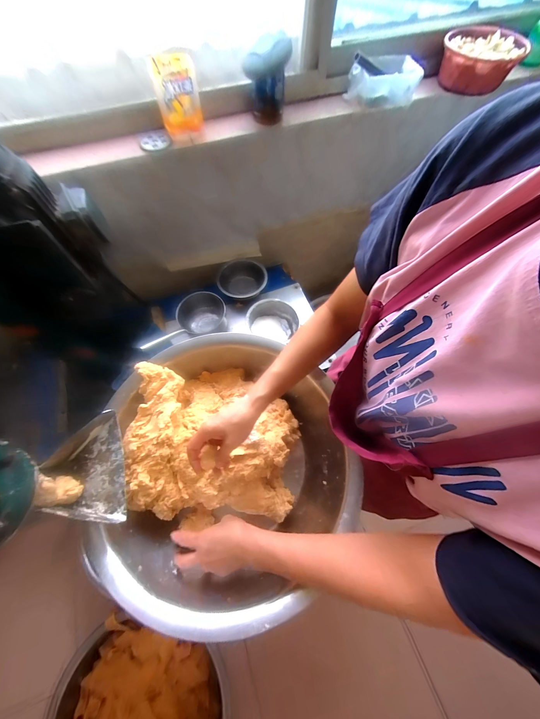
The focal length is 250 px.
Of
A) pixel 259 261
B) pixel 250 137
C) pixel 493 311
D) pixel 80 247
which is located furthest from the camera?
pixel 259 261

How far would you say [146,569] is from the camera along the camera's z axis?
0.39m

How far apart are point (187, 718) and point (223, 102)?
177.9 cm

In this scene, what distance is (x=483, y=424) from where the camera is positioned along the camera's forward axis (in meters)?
0.18

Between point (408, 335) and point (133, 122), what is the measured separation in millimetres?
904

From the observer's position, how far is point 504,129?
6.92 inches

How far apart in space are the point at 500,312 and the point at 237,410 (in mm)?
311

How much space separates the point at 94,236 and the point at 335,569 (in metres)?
0.74

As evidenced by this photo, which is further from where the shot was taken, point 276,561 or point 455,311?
point 276,561

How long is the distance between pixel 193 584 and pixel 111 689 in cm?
77.9

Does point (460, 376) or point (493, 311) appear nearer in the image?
point (493, 311)

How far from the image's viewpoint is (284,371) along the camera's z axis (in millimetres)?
394

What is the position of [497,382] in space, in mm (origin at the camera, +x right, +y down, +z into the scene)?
(144, 15, 166)

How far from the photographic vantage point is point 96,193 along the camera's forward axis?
647mm

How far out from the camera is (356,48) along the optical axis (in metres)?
0.73

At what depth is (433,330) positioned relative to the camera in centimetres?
20.8

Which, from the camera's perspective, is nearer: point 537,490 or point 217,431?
point 537,490

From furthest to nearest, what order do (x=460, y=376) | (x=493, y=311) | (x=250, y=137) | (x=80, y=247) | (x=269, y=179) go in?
(x=269, y=179), (x=250, y=137), (x=80, y=247), (x=460, y=376), (x=493, y=311)

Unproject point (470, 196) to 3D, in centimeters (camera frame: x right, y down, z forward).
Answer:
(14.9, -12.2, 19.4)

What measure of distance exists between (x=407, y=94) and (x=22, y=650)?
88.13 inches

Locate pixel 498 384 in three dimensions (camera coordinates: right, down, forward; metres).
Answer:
(0.144, 0.016, 0.166)

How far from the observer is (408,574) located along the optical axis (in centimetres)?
25.5

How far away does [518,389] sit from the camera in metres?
0.16
